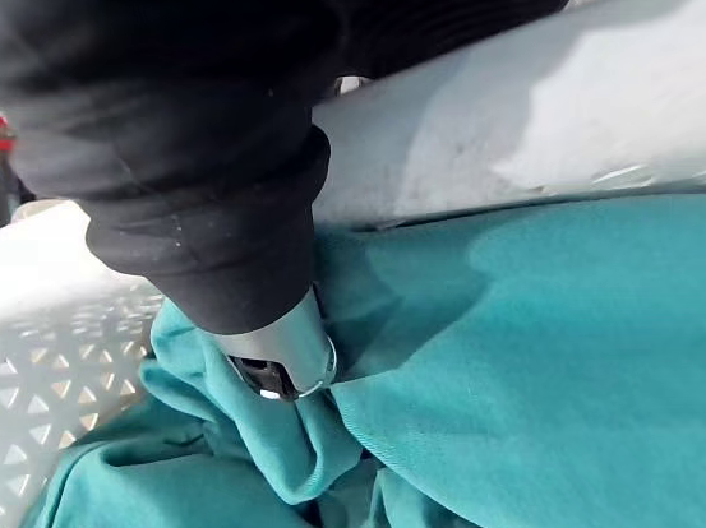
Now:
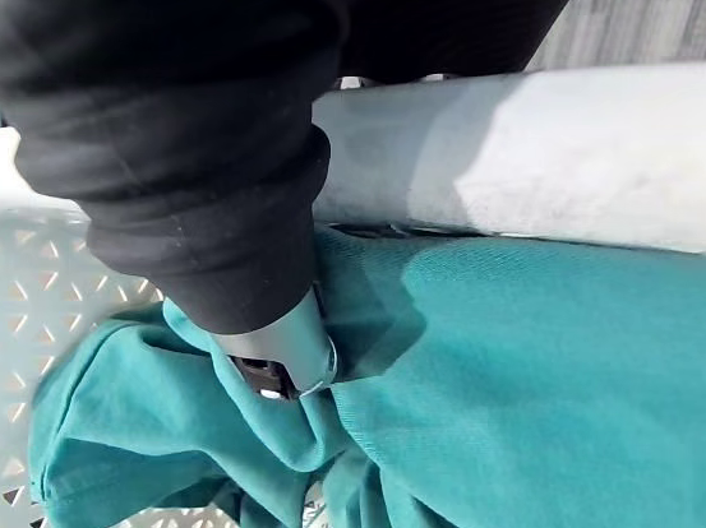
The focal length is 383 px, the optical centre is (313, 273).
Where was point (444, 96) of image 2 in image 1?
moved
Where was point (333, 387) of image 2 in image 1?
on the gripper
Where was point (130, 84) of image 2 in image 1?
on the gripper
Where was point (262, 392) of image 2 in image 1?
on the gripper
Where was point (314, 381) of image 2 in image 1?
on the gripper
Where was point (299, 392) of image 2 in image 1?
on the gripper
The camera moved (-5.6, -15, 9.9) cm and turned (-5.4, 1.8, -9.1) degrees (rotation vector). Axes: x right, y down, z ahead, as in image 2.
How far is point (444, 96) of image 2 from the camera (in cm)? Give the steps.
In image 1: it moved, so can't triangulate
Depth ≈ 6.6 cm
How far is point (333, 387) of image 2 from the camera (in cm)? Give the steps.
In image 1: it moves with the camera, so can't triangulate
Depth ≈ 10.1 cm
